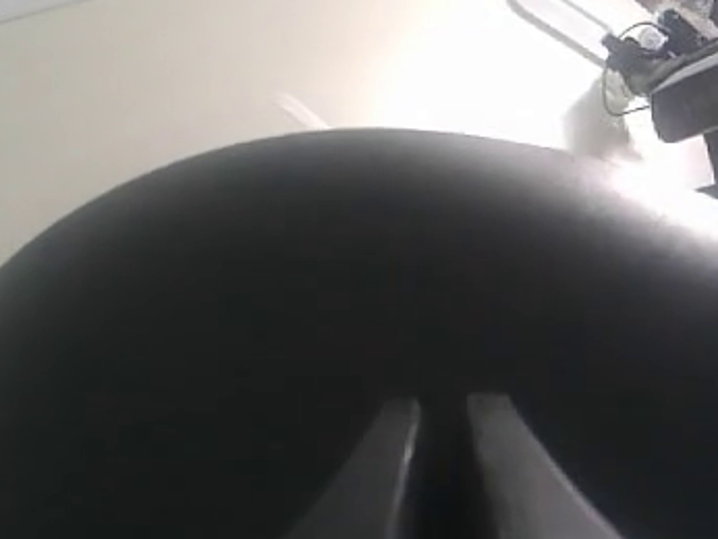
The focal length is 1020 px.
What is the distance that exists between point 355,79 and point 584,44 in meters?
0.613

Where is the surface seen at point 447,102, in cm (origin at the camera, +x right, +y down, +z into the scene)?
(9.4, -17.8, 107.6)

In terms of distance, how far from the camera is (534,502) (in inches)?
3.51

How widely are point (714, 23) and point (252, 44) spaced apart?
0.733m

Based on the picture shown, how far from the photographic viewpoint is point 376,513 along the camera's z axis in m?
0.088

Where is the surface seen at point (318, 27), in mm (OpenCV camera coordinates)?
(-40, -242, 1022)

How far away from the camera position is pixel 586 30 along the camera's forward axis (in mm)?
1532

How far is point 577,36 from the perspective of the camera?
1495 mm

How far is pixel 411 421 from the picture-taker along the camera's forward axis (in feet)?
0.353

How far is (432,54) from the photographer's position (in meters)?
1.141

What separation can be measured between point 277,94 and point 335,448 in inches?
30.73

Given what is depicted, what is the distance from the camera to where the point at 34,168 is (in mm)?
659

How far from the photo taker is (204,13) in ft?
2.991

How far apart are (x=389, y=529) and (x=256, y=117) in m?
0.774
